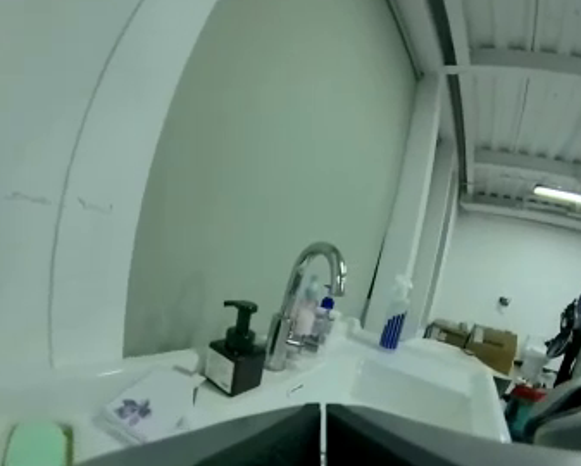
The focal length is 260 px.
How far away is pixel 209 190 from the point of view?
600 mm

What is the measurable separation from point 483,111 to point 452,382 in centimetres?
276.5

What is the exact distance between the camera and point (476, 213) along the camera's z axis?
11.996 feet

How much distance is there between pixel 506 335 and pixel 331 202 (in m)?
2.68

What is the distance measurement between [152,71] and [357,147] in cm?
97.9

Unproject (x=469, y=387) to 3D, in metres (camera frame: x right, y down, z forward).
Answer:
(0.449, 0.378, 0.485)

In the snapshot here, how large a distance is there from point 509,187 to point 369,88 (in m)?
3.59

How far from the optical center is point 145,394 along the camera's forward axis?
263 mm

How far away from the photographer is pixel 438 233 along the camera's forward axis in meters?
2.34

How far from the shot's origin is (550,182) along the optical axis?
247.7 cm

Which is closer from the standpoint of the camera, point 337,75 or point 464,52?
point 337,75

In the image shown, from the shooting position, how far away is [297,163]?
833mm

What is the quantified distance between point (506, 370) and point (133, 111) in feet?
10.53

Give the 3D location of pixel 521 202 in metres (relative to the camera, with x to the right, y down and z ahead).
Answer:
(3.590, -0.629, 3.225)

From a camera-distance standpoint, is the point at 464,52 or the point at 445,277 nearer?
the point at 464,52

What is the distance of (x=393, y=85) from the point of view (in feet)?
4.59

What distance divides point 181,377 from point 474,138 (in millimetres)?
3529

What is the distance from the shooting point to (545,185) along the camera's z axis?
2.44 m

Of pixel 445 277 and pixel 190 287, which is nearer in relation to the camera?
pixel 190 287

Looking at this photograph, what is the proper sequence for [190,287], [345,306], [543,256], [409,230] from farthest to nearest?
[543,256] → [409,230] → [345,306] → [190,287]

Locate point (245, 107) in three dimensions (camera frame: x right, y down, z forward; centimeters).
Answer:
(-11.6, -31.7, 64.8)

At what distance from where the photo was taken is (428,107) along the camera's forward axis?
5.463 feet

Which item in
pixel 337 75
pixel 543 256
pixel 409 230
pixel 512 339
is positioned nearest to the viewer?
pixel 337 75
